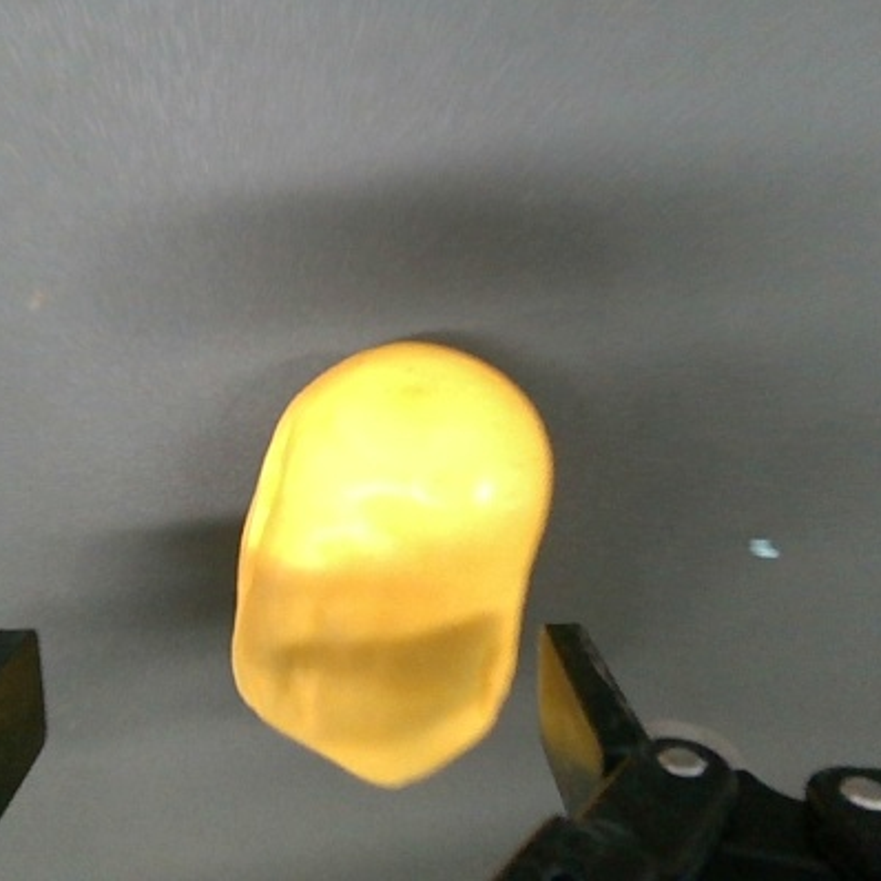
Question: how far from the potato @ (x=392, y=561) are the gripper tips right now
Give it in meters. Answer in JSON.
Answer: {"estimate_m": 0.031}

